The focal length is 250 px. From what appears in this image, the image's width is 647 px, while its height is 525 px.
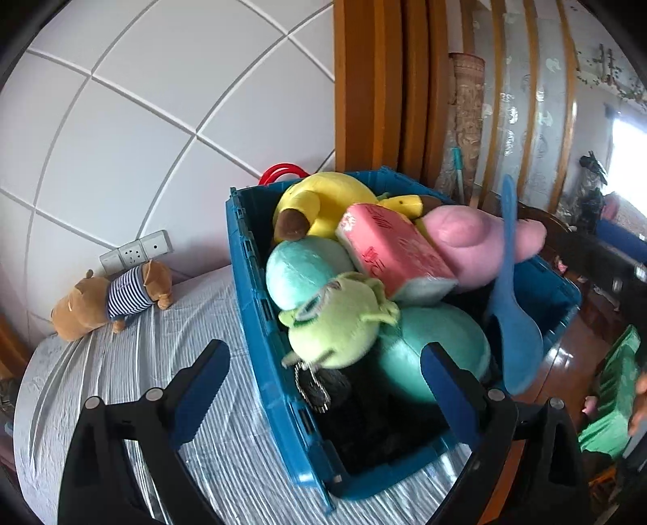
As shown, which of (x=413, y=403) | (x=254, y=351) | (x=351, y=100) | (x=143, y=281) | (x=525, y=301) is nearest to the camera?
(x=413, y=403)

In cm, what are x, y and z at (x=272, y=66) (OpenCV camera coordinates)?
(-14.9, -60.7, 53.6)

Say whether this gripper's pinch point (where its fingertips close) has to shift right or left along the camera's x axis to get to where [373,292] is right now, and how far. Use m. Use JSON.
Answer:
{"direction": "right", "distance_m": 0.036}

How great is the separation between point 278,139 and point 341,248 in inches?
23.72

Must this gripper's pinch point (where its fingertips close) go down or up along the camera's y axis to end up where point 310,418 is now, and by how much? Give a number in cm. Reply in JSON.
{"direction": "down", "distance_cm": 5.9}

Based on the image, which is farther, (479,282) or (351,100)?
(351,100)

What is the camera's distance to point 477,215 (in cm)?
24.0

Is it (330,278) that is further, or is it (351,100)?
(351,100)

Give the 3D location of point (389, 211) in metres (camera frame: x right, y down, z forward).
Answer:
(0.077, -0.070, 0.272)

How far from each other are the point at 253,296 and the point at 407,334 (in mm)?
147

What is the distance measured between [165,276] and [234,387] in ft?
1.27

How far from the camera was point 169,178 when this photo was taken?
0.58 metres

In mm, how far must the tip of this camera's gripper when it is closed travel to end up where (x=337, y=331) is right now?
17

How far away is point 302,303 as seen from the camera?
0.21 m

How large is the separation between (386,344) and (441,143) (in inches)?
38.90

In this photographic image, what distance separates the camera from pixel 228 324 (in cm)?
58.6

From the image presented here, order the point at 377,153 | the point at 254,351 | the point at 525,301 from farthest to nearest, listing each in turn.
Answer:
the point at 377,153
the point at 525,301
the point at 254,351

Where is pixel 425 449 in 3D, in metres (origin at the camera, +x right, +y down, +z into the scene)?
(0.070, 0.120, 0.126)

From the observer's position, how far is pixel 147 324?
567mm

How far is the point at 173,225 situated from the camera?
655 millimetres

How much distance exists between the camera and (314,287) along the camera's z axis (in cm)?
20.6

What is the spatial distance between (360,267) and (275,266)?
0.08 meters

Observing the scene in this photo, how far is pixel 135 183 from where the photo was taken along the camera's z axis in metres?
0.52

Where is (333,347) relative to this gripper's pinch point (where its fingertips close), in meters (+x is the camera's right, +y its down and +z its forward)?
(0.007, 0.010, 0.013)

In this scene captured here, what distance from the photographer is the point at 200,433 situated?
36.0cm

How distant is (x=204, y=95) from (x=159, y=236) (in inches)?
17.27

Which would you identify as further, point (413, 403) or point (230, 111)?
point (230, 111)
